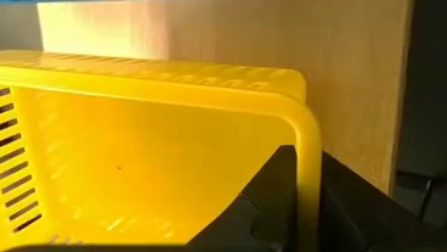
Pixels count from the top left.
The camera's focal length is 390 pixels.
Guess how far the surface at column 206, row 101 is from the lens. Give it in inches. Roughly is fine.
3in
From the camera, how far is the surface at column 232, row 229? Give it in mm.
63mm
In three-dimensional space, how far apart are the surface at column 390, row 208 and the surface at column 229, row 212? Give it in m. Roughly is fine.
0.03m
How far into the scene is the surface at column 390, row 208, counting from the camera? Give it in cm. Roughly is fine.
7cm
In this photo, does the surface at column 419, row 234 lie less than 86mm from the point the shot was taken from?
Yes
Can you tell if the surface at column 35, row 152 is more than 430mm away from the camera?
No
